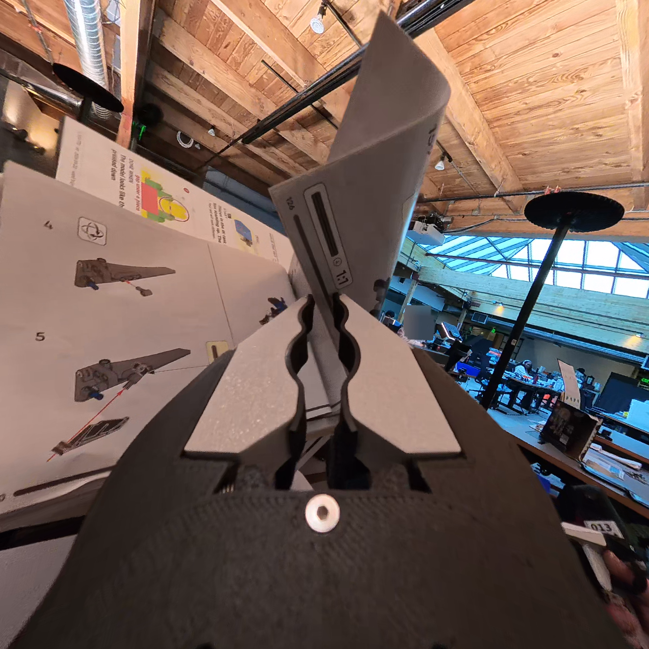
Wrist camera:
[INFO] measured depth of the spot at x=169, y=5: 2.94 meters
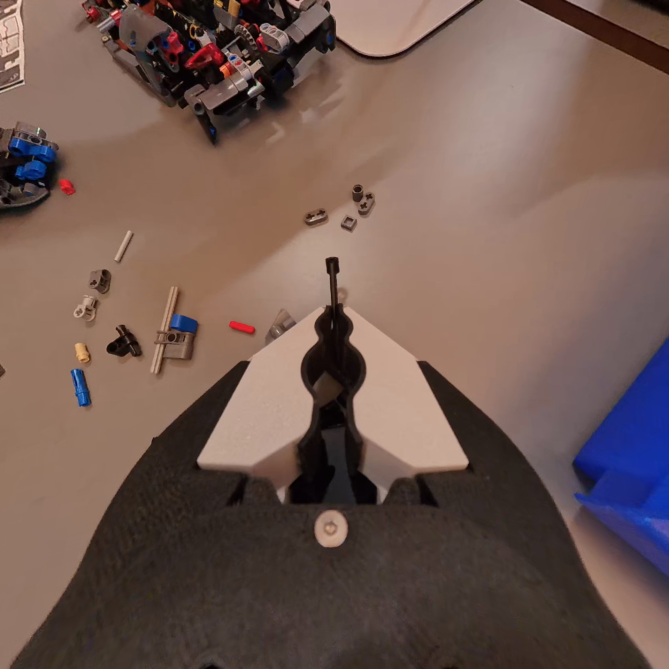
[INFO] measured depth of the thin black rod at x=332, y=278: 0.15 meters
